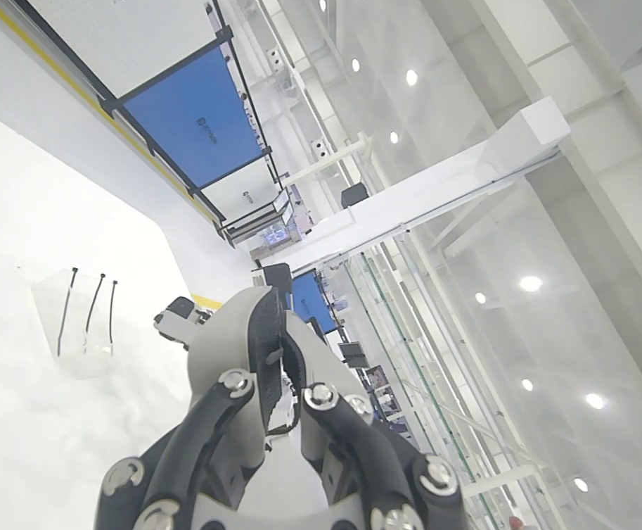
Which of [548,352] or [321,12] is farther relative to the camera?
[321,12]

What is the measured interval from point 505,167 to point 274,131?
2.741 metres

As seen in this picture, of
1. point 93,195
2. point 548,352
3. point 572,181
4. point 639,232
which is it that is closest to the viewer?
point 93,195

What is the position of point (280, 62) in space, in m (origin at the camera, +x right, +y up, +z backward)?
(-0.579, 2.525, -4.185)

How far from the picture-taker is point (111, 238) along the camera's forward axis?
1.603 ft

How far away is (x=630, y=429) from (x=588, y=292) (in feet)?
4.094

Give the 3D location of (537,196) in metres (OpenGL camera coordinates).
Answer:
(1.773, 0.551, -3.050)

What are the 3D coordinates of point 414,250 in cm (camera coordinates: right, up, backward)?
(119.8, 16.0, -452.6)

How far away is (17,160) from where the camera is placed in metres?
0.350

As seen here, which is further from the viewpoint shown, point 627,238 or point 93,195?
point 627,238

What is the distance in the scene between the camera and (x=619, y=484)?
3.252 m

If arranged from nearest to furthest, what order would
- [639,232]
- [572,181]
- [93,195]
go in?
[93,195]
[639,232]
[572,181]

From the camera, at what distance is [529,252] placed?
131.40 inches

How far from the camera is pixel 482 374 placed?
13.939 feet

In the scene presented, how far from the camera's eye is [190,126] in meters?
2.239

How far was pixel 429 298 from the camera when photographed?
458.7cm

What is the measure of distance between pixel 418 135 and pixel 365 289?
2072 millimetres

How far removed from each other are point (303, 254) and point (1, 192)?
8.738 feet

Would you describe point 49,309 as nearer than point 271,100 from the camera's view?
Yes

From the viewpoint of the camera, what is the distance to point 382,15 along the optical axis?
12.294 ft

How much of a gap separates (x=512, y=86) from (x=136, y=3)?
9.154 feet

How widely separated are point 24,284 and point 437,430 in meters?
5.223

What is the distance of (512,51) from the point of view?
266.1cm
